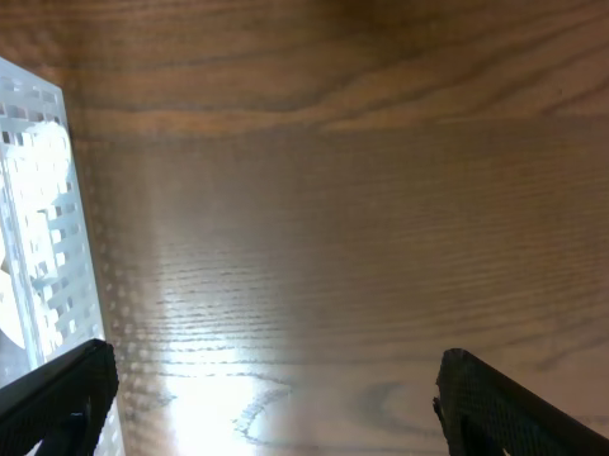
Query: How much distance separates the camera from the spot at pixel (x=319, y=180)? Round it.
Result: Estimated at 27 centimeters.
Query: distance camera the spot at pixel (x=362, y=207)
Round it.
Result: I'd estimate 28 centimeters.
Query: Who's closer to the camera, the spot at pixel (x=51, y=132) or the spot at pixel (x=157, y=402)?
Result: The spot at pixel (x=51, y=132), by the look of it.
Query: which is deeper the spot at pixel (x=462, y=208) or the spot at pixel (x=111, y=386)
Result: The spot at pixel (x=462, y=208) is deeper.
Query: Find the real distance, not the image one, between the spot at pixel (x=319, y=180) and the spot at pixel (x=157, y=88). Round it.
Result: My estimate is 12 centimeters.
